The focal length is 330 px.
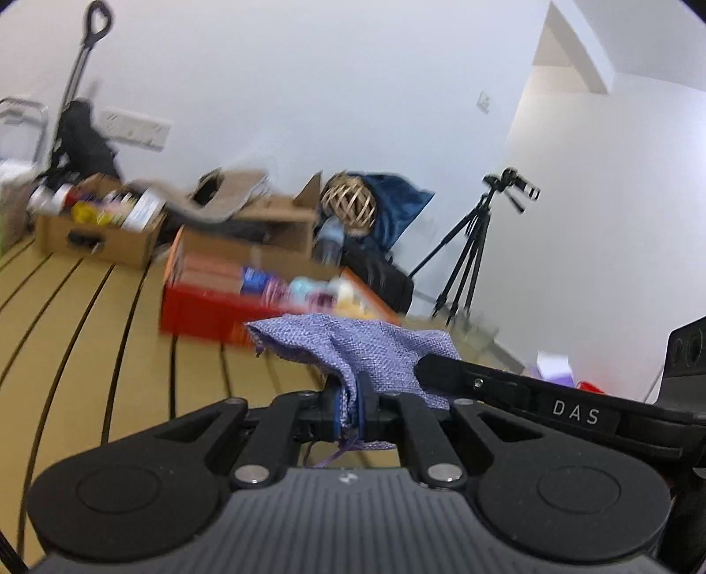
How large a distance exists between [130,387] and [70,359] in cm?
7.5

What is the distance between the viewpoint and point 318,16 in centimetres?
83.5

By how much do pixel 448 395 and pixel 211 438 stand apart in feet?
0.49

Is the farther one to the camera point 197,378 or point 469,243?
point 469,243

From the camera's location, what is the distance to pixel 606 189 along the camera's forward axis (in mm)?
1699

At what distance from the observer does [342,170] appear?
3.774 ft

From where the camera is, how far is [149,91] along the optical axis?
0.74m

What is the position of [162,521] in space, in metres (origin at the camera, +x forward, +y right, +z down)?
(0.040, -0.032, 0.038)

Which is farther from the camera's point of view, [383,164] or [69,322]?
[383,164]

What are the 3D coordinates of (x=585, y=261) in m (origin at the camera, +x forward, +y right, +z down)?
(1.819, 1.610, -0.240)

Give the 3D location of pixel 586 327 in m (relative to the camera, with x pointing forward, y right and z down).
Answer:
(1.761, 1.561, 0.208)

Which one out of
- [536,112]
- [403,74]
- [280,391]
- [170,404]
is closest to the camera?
[170,404]

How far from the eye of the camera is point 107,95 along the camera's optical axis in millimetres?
676

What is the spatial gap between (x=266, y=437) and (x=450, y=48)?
1549 millimetres

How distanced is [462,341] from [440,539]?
54.0 cm

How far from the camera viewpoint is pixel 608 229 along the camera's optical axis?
66.41 inches

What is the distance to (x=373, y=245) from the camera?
1.09m

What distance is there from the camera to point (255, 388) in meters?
0.33

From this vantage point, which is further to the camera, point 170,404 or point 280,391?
point 280,391

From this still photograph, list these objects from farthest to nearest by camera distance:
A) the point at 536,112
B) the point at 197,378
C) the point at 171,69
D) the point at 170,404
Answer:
the point at 536,112
the point at 171,69
the point at 197,378
the point at 170,404

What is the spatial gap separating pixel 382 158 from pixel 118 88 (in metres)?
1.00

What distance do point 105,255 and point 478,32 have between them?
1.65m

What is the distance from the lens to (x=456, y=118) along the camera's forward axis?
1241 mm
